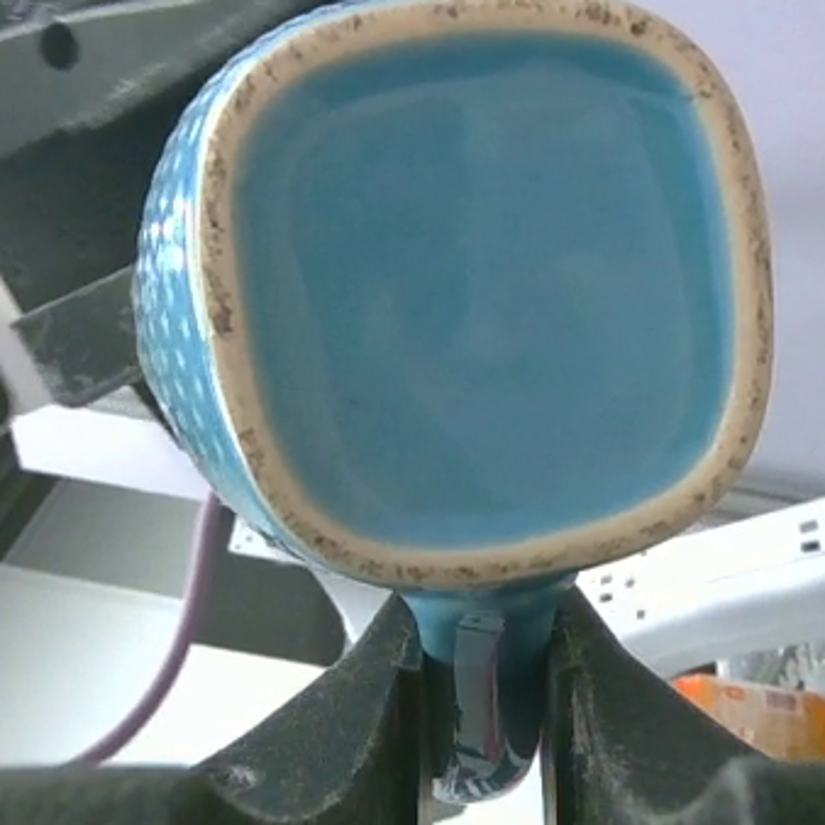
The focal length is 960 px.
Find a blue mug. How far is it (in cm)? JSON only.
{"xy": [457, 296], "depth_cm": 7.9}
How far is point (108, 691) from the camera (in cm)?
309.6
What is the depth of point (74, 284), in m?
0.20
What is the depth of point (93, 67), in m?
0.17
